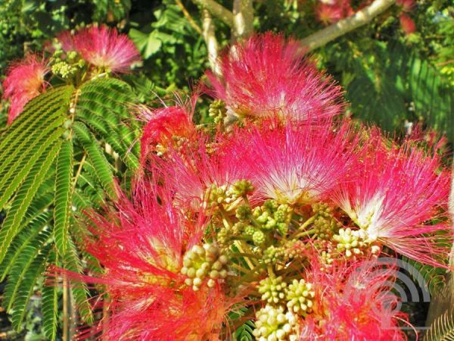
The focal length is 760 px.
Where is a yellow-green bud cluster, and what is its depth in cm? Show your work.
Position in the image: (228, 192)
Edges: (206, 198), (253, 186)
Apparent span = √((253 - 206)² + (198 - 186)²) = 49 px
Real span ≈ 2.1 cm
Distance from the camera = focal length · real span / apparent span = 760 · 2.1 / 49 = 32.6 cm
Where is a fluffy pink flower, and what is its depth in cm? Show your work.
Position in the image: (274, 81)
Edges: (221, 66), (340, 101)
Apparent span = √((340 - 221)² + (101 - 66)²) = 124 px
Real span ≈ 6.4 cm
Distance from the camera = focal length · real span / apparent span = 760 · 6.4 / 124 = 39.2 cm
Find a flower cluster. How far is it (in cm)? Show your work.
Position in the image: (268, 215)
Edges: (66, 273), (447, 173)
Apparent span = √((447 - 66)² + (273 - 173)²) = 394 px
Real span ≈ 16.5 cm
Distance from the camera = focal length · real span / apparent span = 760 · 16.5 / 394 = 31.8 cm
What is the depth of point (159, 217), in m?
0.316
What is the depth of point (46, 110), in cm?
43.4
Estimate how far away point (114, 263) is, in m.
0.313
